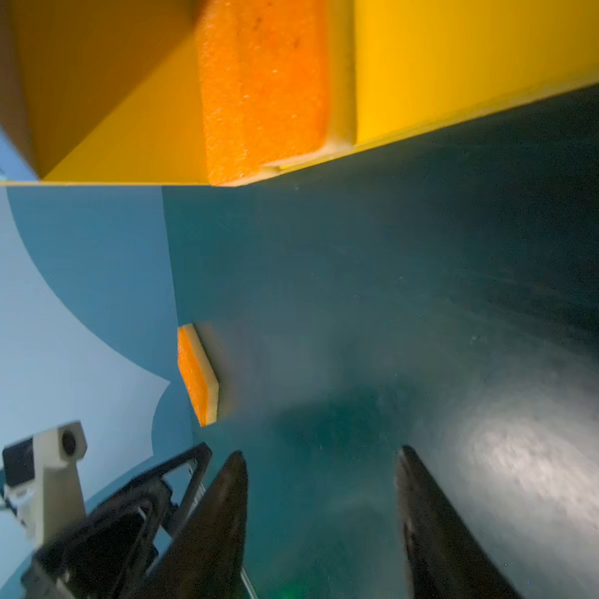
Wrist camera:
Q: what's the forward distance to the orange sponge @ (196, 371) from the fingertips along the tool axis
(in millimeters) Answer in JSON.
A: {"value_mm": 279}
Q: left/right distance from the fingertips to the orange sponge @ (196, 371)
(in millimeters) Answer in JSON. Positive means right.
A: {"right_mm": -148}
